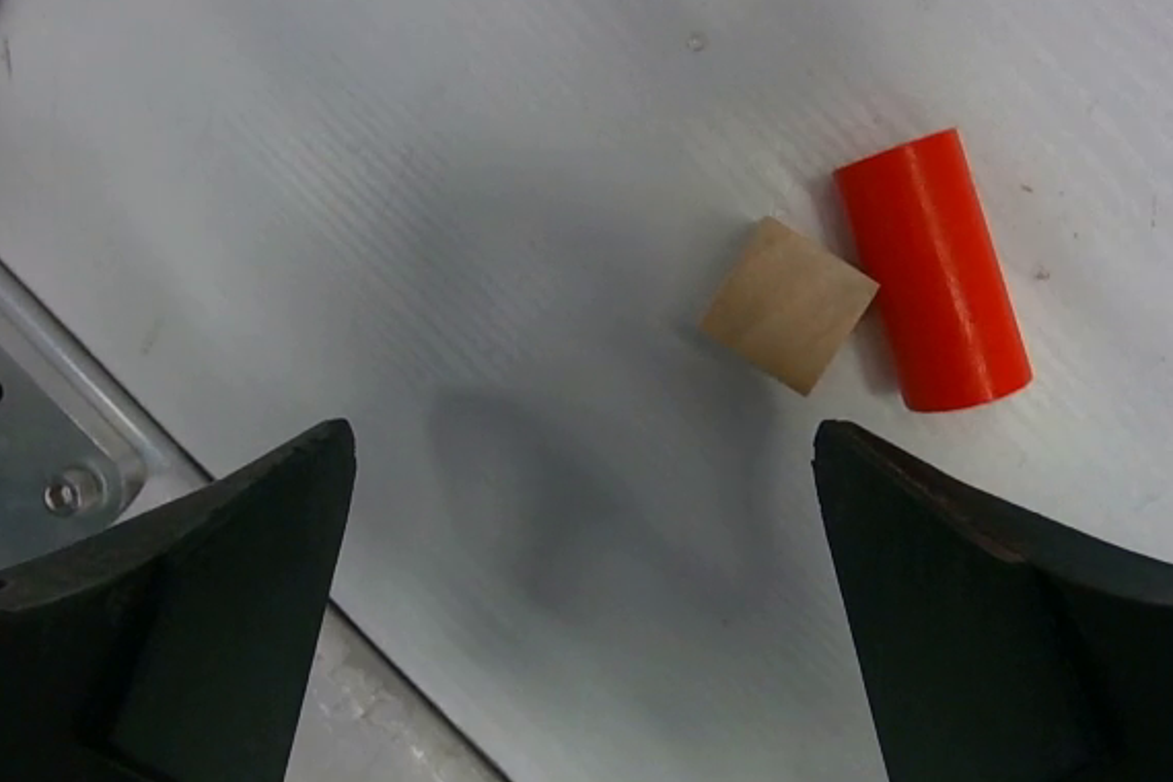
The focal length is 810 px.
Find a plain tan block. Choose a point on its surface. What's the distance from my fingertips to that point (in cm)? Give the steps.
Where the fingertips would meet: at (589, 425), depth ≈ 14.9 cm
Plain tan block: at (789, 303), depth ≈ 14.5 cm
Forward = object depth - fingertip depth = 14.5 - 14.9 = -0.4 cm
Right of the fingertips ≈ 3.6 cm
Down from the fingertips ≈ -2.2 cm
Straight-line distance = √(forward² + right² + down²) = √((-0.4)² + 3.6² + (-2.2)²) = 4.2 cm
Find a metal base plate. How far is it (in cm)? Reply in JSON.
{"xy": [5, 418], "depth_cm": 17.5}
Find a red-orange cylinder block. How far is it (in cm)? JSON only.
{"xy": [933, 297], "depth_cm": 14.3}
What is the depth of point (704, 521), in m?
0.161
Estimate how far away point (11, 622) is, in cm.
6.1
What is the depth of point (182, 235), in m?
0.171
